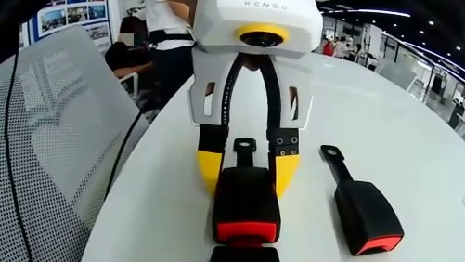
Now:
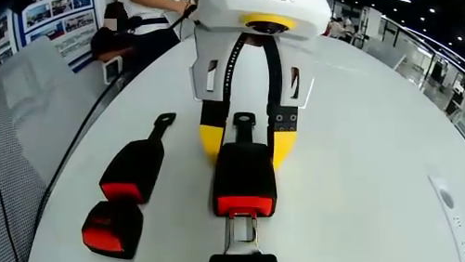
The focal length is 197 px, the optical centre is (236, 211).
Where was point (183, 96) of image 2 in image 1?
[253, 120]
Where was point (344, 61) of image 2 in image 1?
[371, 89]
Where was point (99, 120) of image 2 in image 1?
[151, 135]
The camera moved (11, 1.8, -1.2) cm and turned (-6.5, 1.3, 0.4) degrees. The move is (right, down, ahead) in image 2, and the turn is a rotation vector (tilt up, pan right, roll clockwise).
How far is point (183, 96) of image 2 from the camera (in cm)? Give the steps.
Same point in image 1: (253, 120)
Lens distortion: too large to triangulate
Estimated depth ≈ 28.6 cm
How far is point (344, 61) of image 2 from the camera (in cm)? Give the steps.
Same point in image 1: (371, 89)
Lens distortion: too large to triangulate
Estimated depth ≈ 48.3 cm
